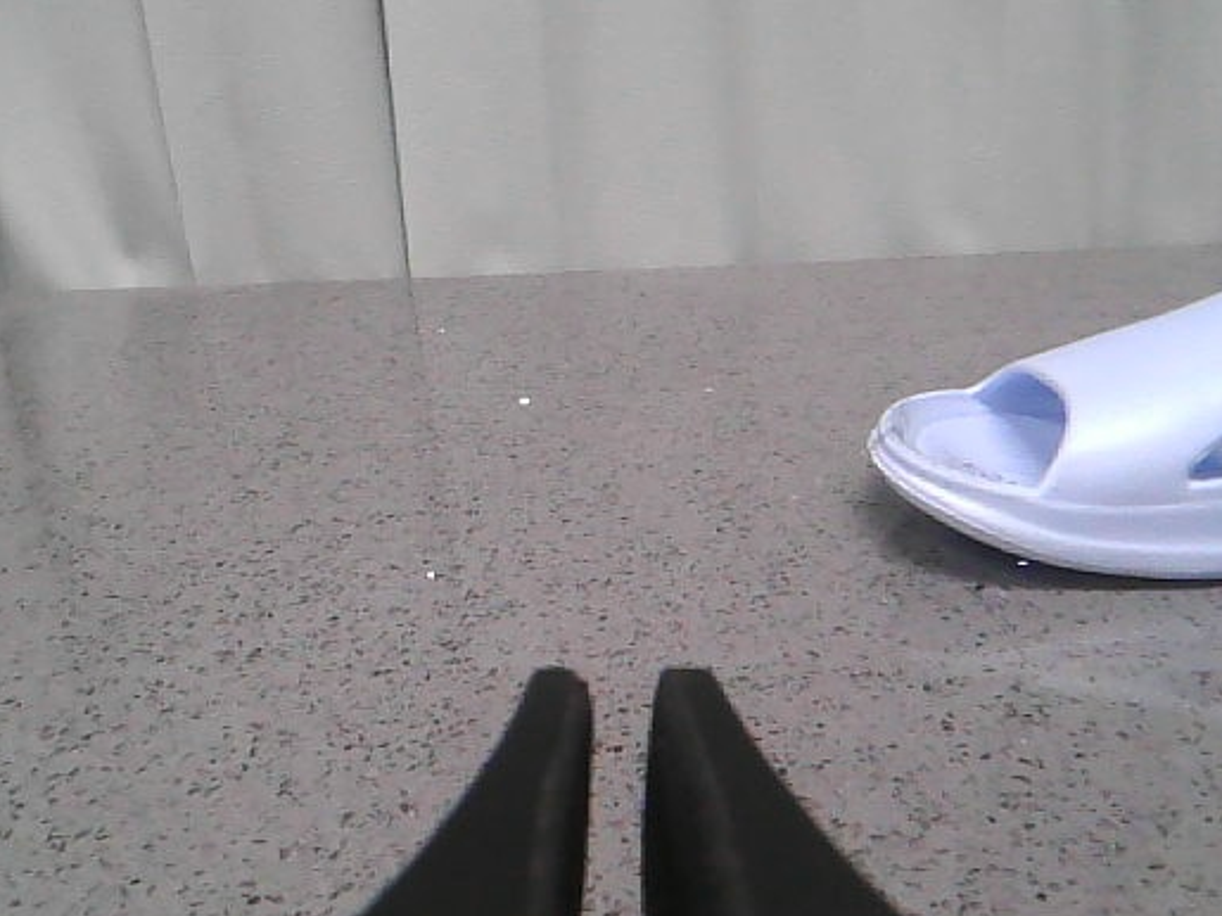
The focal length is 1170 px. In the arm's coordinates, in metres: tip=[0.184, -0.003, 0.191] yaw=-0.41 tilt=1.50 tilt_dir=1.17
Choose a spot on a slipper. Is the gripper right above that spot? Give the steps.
Slipper: pixel (1156, 433)
Spot straight below the gripper: below the image
Gap right in the image ≈ 0.137 m
Gap up in the image ≈ 0.182 m
Image right, in the arm's axes = (cos(yaw), sin(yaw)) = (cos(-0.41), sin(-0.41)) = (0.917, -0.399)
Image up, in the arm's axes = (-sin(yaw), cos(yaw)) = (0.399, 0.917)
Move = gap right × image right + gap up × image up = 0.137 × (0.917, -0.399) + 0.182 × (0.399, 0.917) = (0.198, 0.112) m
Goal = tip + move = (0.184, -0.003) + (0.198, 0.112) = (0.382, 0.109) m
Length of the move = √(0.198² + 0.112²) = 0.227 m
Lined up (within 0.02 m)? 0.227 ≥ 0.02, so no
